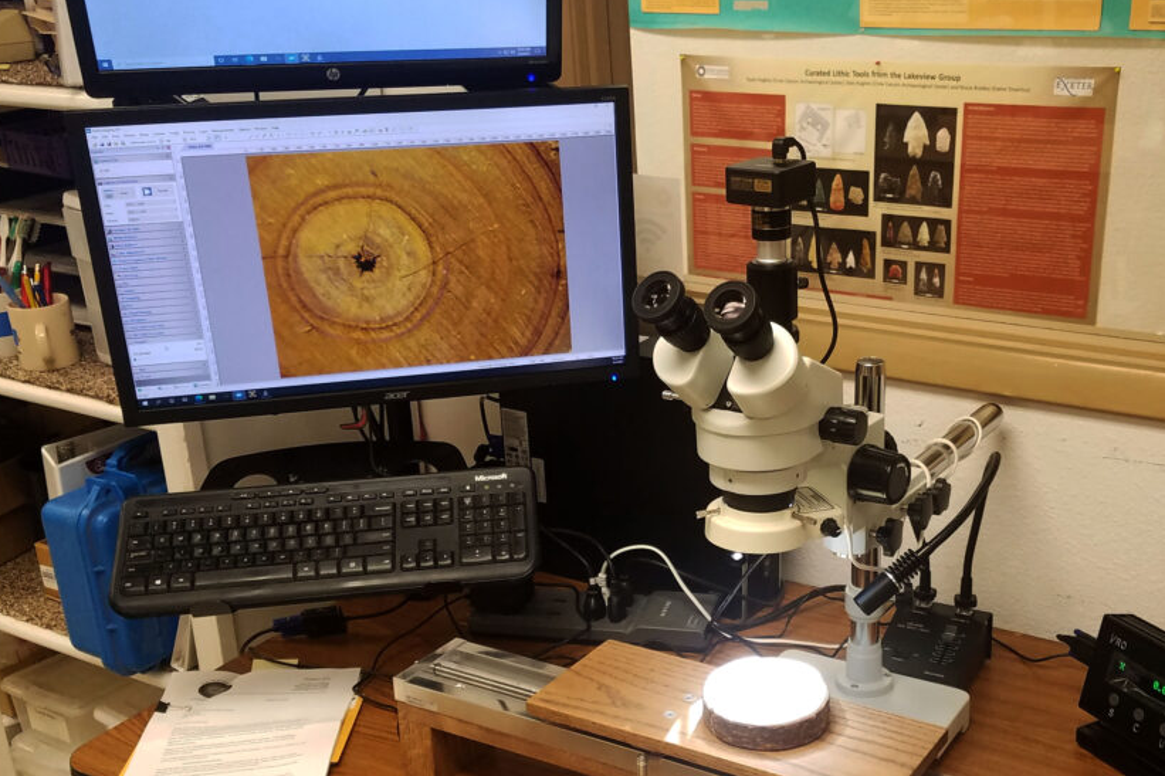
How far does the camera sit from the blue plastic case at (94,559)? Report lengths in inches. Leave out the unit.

91.4

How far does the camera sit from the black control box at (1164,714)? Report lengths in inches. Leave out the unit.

68.4

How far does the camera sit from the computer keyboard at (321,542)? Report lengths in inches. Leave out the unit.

74.9

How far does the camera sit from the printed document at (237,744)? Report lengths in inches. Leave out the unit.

71.6

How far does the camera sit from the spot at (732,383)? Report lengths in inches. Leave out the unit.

61.2

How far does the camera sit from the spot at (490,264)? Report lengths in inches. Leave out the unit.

76.7

